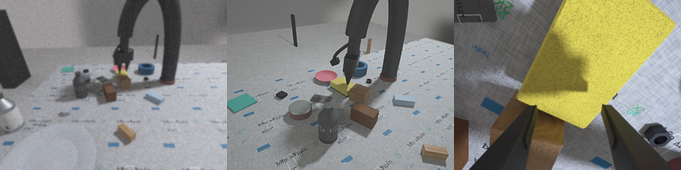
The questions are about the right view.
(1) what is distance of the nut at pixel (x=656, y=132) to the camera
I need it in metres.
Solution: It's 0.164 metres away.
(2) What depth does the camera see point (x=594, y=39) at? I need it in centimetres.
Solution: Looks like 9.1 centimetres.
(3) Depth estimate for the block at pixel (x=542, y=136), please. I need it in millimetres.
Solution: The depth is 108 millimetres.
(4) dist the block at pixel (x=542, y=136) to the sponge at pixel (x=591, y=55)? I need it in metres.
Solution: It comes to 0.076 metres.
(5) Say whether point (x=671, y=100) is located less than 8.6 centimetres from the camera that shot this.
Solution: no
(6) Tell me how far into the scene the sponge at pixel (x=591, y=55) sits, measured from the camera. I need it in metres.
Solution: Maybe 0.096 metres.
